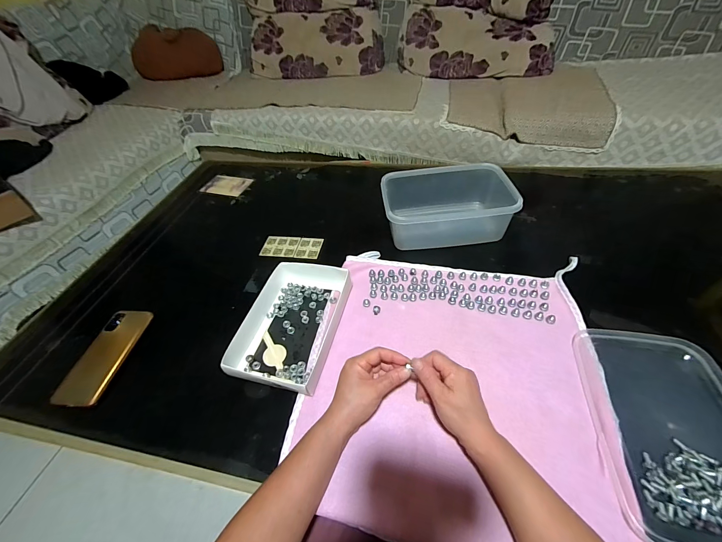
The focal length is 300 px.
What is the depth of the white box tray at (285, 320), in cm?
49.4
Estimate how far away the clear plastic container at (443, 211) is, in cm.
62.0
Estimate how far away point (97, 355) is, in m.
0.476
